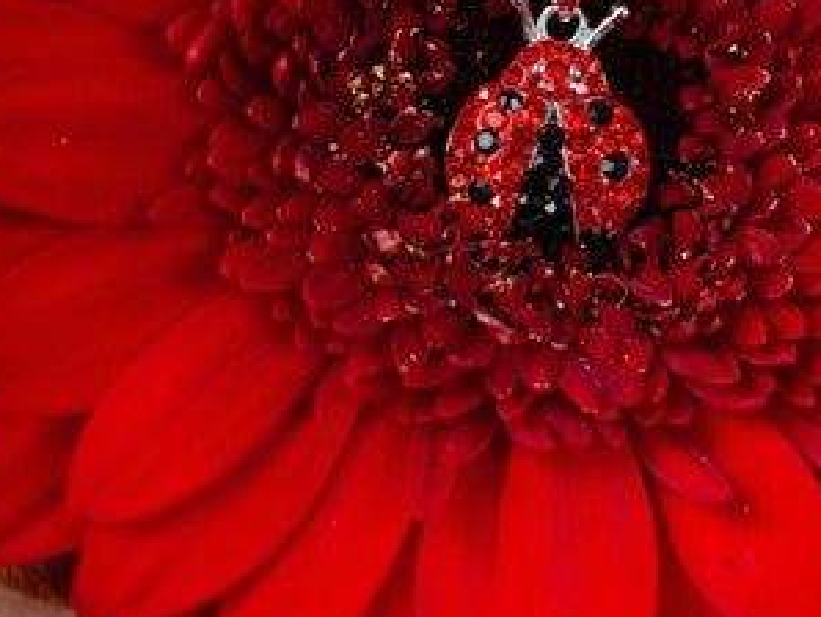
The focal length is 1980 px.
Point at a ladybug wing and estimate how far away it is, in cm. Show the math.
Pixel: (489, 158)
Endpoints: (475, 232), (497, 86)
Apparent size = √((497 − 475)² + (232 − 86)²) = 148 px
Real size ≈ 1.0 cm
Distance from the camera = focal length × real size / apparent size = 1980 × 1.0 / 148 = 13.4 cm
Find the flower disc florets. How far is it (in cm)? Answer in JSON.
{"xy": [447, 31], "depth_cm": 14.8}
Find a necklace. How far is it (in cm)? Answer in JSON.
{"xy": [552, 100], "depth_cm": 13.8}
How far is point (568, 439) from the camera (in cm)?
13.6
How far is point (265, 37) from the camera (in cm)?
13.9
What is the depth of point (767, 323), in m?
0.142
